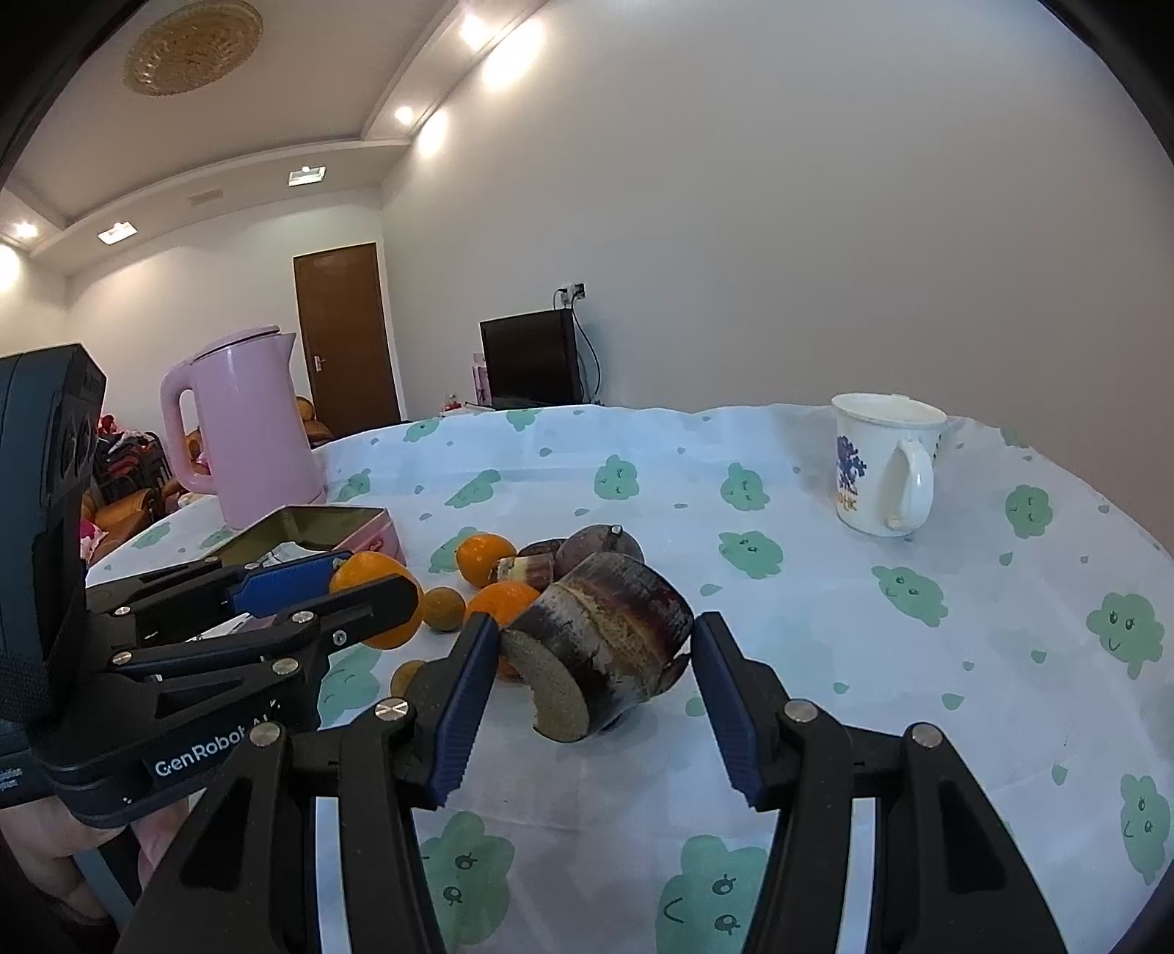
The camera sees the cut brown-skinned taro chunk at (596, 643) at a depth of 10.1 centimeters.
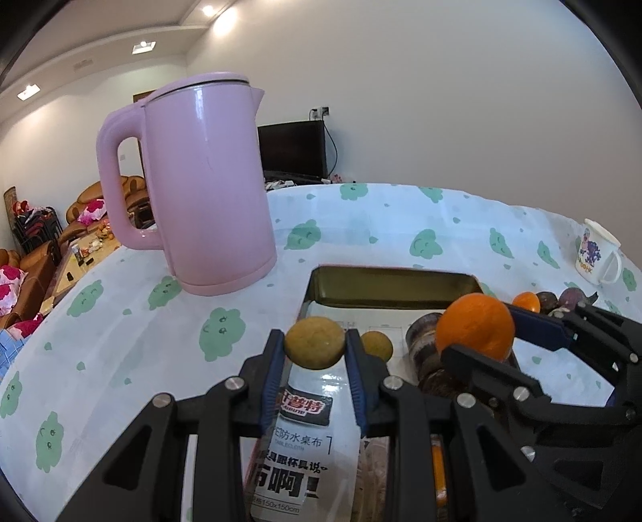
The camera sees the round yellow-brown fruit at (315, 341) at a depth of 10.6 centimeters.
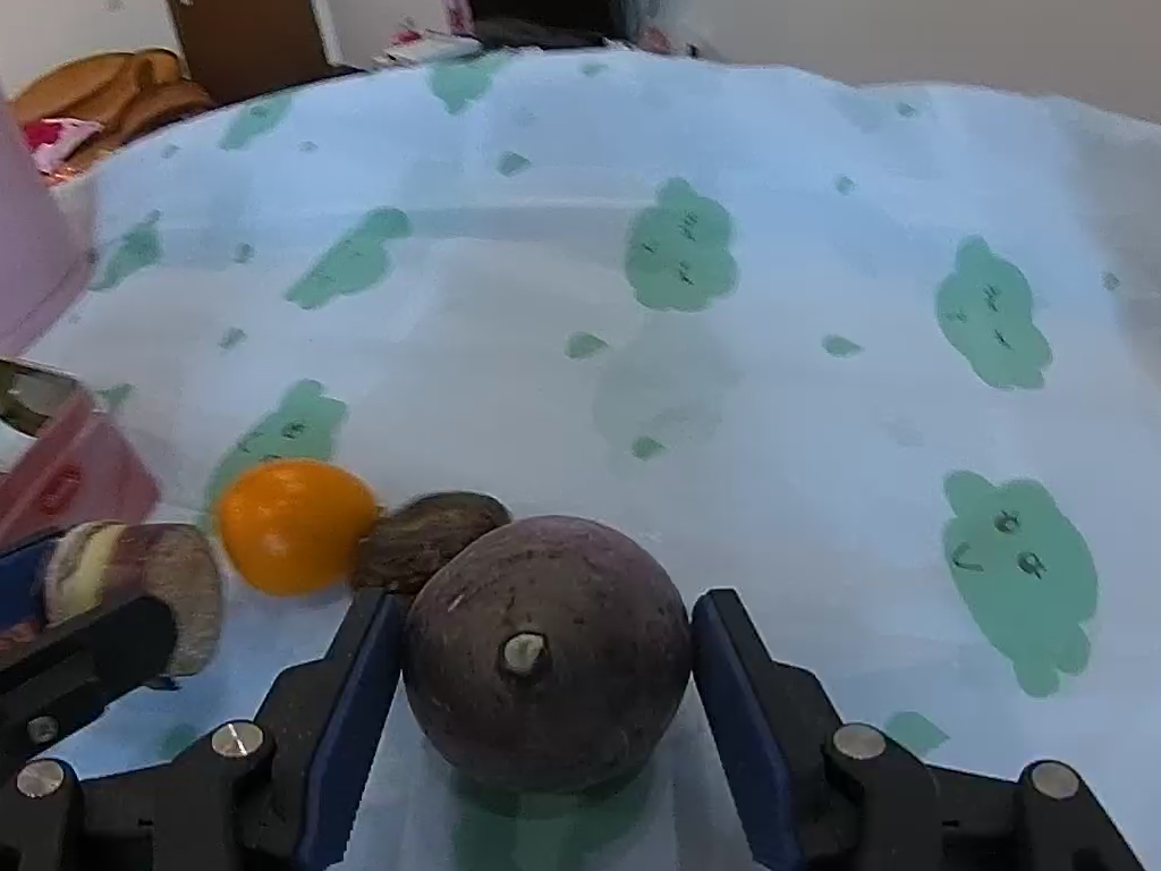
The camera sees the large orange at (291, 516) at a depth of 15.5 centimeters.
